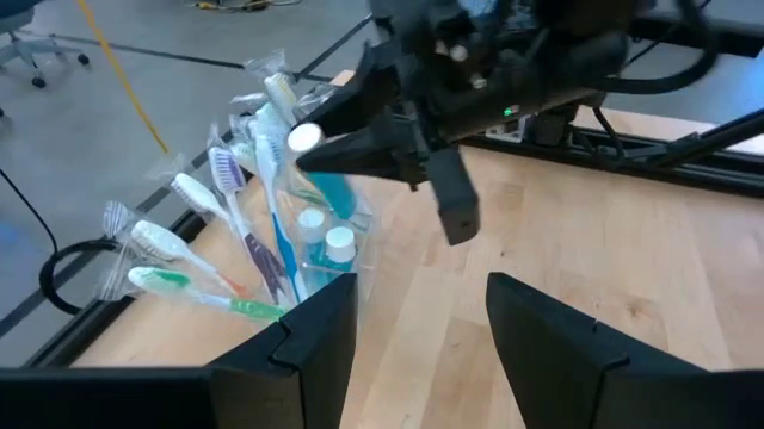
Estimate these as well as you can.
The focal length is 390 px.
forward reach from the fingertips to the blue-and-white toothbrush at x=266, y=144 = 14.9 centimetres.
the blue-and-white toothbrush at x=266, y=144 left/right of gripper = Left.
